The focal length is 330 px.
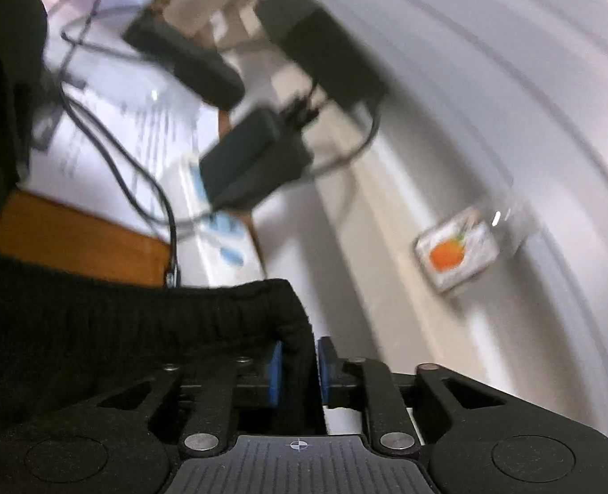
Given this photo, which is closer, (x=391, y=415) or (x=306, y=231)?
(x=391, y=415)

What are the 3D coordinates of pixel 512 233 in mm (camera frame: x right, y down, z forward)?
(156, -13, 214)

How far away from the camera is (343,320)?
0.749ft

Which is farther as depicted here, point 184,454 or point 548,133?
point 548,133

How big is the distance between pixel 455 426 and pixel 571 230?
0.215 metres

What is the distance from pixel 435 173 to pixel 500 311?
0.135m

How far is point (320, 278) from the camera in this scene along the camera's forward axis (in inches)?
9.88

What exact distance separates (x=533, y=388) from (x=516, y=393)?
1.5 centimetres

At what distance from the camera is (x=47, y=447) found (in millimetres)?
43

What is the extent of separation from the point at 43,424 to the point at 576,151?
13.22 inches

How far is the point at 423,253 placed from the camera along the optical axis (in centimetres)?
24.1

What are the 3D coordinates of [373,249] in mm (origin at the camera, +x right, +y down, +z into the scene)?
(39, 1, 187)

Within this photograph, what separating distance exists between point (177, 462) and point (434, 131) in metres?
0.311

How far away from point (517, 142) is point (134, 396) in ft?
0.987

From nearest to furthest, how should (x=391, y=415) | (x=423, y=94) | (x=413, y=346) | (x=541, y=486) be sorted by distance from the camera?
(x=541, y=486)
(x=391, y=415)
(x=413, y=346)
(x=423, y=94)

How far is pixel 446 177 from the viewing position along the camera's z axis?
27.6 centimetres

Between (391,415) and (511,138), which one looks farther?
(511,138)

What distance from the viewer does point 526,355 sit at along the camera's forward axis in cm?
20.4

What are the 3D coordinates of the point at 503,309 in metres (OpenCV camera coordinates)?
(0.159, 0.048, 0.227)

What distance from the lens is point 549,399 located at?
0.593 ft

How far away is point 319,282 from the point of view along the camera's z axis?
0.251 meters

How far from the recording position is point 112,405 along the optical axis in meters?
0.066

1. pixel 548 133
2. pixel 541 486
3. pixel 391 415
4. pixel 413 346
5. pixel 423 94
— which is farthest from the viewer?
pixel 423 94
